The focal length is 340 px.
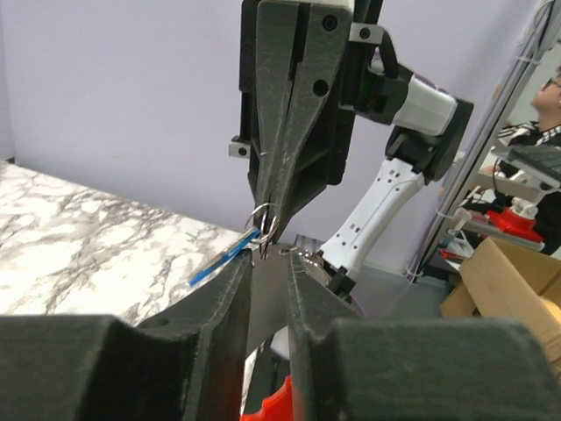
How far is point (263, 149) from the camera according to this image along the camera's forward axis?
6.69 inches

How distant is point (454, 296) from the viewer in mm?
706

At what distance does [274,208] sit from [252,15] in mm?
108

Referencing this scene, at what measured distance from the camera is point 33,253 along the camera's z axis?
0.592 meters

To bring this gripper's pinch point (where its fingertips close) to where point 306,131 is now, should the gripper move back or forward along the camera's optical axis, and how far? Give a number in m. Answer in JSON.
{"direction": "forward", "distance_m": 0.021}

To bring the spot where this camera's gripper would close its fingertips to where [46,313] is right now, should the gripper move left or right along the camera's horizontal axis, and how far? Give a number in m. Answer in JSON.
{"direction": "left", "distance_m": 0.339}

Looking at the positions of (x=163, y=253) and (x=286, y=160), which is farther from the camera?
(x=163, y=253)

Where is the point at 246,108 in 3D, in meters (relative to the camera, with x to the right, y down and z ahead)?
(-0.023, -0.069, 0.221)

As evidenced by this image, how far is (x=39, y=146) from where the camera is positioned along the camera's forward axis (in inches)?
33.23

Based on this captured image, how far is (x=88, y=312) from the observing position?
517 millimetres

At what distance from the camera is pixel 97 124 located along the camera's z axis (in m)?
0.799

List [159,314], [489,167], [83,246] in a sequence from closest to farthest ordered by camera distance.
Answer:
[159,314], [83,246], [489,167]

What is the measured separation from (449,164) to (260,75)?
1.416ft

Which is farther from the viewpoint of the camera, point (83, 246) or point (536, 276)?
point (536, 276)

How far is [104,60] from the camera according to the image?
0.735 metres

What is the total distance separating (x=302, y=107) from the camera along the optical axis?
0.173m

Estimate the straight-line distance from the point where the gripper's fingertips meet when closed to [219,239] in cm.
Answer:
64.7

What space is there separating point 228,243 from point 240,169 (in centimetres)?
17.4

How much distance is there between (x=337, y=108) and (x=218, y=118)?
60.8 cm

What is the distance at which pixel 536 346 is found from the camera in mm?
32

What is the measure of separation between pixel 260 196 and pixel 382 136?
643mm

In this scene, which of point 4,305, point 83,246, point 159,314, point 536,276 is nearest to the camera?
point 159,314

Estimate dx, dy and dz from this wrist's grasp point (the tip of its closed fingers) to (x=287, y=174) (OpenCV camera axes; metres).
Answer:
(0.008, -0.038, 0.017)

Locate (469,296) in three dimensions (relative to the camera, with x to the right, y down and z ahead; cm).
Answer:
(35.9, 15.6, 65.5)

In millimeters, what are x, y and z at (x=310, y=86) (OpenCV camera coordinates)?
(14, -65, 175)

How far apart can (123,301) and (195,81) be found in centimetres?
46.7

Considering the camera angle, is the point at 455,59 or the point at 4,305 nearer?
the point at 4,305
